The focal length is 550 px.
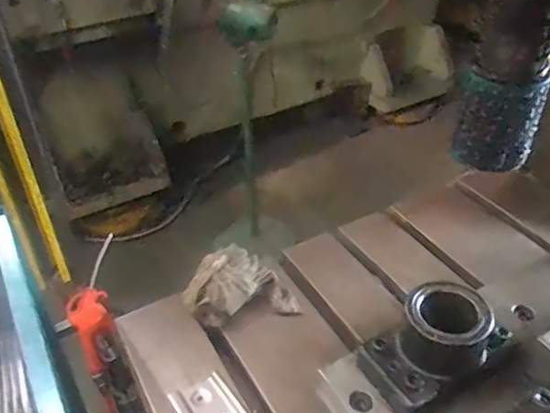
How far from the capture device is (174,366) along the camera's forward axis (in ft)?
2.615

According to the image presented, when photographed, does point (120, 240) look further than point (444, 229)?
Yes

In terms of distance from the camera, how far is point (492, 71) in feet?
1.079

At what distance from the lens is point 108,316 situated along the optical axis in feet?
2.856

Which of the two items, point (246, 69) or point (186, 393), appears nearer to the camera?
point (186, 393)

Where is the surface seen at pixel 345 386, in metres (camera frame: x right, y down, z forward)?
(0.064, 0.163, 0.499)

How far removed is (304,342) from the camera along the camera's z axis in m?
0.817

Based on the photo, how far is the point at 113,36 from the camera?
97.79 inches

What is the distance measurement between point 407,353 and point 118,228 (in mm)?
2457

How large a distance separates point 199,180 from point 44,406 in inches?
80.74

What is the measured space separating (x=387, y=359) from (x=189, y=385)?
0.358 m

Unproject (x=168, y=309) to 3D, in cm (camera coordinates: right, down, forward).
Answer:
(-16.6, 16.1, 85.0)

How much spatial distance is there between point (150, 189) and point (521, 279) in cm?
240.0

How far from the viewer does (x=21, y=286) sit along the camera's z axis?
98.2cm

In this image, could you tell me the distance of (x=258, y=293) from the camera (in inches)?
33.71

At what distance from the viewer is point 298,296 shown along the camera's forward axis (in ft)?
2.864

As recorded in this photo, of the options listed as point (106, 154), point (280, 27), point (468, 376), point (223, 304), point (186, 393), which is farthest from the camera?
point (106, 154)

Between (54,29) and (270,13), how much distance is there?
97.4 cm

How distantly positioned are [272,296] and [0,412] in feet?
1.798

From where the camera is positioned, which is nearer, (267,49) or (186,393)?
(186,393)

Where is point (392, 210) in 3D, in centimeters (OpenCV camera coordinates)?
(21.5, 0.7, 101.0)

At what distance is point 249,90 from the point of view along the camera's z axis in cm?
270.8

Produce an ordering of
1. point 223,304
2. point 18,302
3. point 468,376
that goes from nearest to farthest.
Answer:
point 468,376 → point 223,304 → point 18,302
